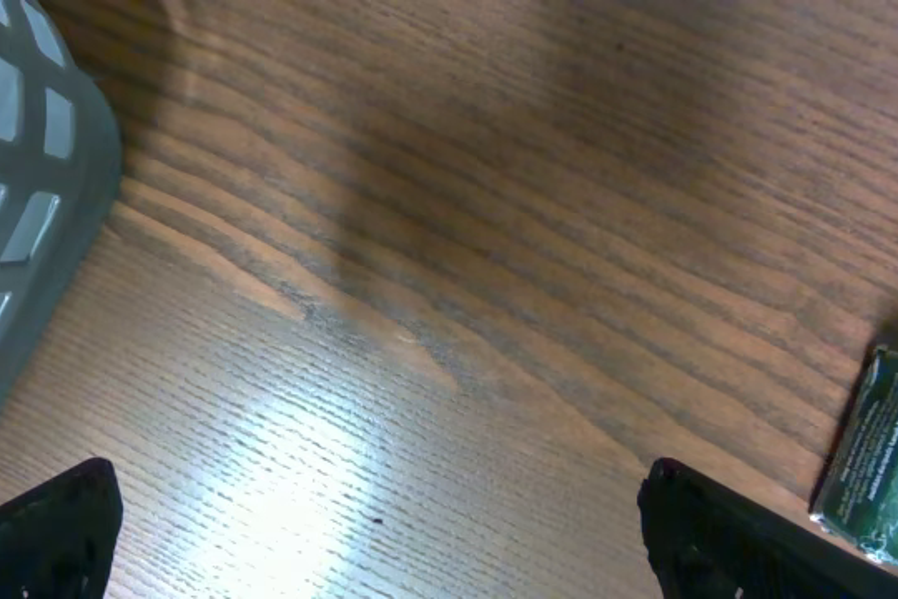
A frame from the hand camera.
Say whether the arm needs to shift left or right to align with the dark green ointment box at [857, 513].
right
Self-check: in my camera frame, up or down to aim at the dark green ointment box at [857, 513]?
down
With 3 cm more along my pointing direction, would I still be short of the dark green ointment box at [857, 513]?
yes
